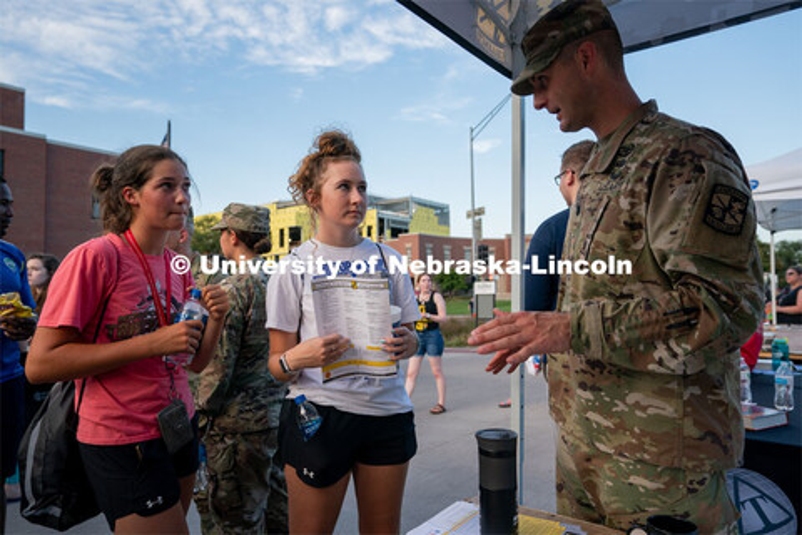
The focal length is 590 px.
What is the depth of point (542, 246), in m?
2.013
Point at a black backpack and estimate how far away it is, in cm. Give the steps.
Pixel: (57, 453)
Opposite edges: (44, 524), (107, 239)
Apparent size = √((107 − 44)² + (524 − 239)²) = 292 px
Actual size ≈ 58.7 cm
Depth = focal length × actual size / apparent size = 590 × 58.7 / 292 = 118.6 cm
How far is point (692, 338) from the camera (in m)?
0.879
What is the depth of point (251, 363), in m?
1.822
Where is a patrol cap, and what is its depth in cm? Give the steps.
Pixel: (244, 218)
Opposite edges: (221, 218), (269, 219)
Apparent size = √((269 − 221)² + (219 − 218)²) = 48 px
Actual size ≈ 16.3 cm
Depth = focal length × actual size / apparent size = 590 × 16.3 / 48 = 200.4 cm
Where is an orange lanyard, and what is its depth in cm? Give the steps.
Pixel: (152, 280)
Opposite edges: (129, 229), (169, 323)
Apparent size = √((169 − 129)² + (323 − 229)²) = 102 px
Actual size ≈ 22.6 cm
Depth = focal length × actual size / apparent size = 590 × 22.6 / 102 = 130.7 cm
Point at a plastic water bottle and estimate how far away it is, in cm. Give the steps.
Pixel: (187, 315)
Opposite edges: (176, 365), (199, 290)
Apparent size = √((199 − 176)² + (365 − 290)²) = 78 px
Actual size ≈ 16.8 cm
Depth = focal length × actual size / apparent size = 590 × 16.8 / 78 = 127.1 cm
